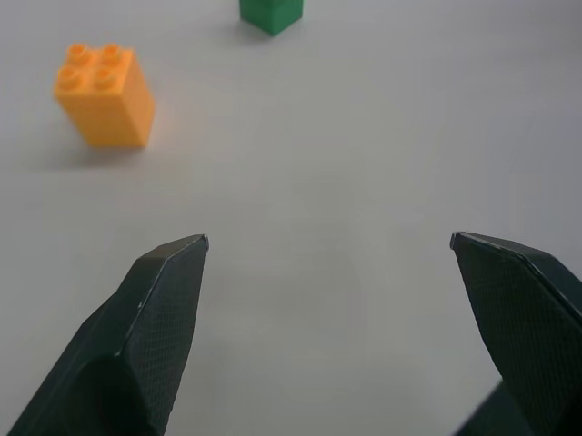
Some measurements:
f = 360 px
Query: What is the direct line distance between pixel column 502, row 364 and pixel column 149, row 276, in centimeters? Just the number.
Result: 7.5
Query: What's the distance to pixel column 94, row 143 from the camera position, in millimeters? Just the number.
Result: 173
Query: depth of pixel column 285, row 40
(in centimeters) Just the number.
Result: 22.1
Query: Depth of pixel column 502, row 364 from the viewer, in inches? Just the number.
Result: 3.0
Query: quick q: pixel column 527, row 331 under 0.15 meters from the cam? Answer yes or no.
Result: Yes.
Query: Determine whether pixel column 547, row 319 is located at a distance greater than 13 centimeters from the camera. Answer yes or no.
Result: No.
